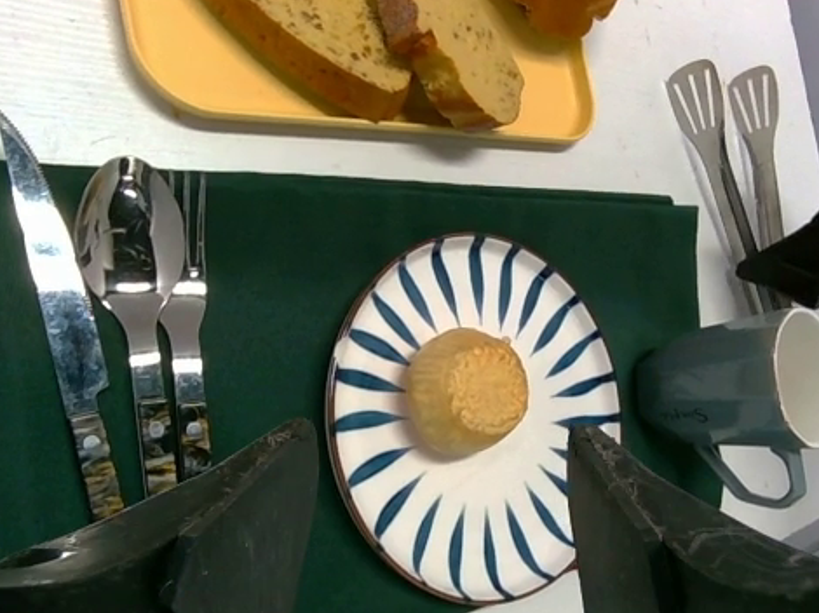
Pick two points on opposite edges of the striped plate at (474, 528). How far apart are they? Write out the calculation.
Real span ≈ 19.7 cm
Edge pixels: (409, 578), (526, 252)
Span in the image = √((526 − 409)² + (578 − 252)²) = 346 px
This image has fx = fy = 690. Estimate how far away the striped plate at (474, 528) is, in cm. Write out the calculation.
Distance = focal length × real span ÷ span in the image = 690 × 19.7 ÷ 346 = 39.3 cm
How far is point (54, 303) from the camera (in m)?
0.264
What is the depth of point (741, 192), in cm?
61.1
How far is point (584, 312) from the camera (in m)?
0.431
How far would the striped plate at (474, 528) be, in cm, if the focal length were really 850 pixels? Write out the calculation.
Distance = focal length × real span ÷ span in the image = 850 × 19.7 ÷ 346 = 48.4 cm
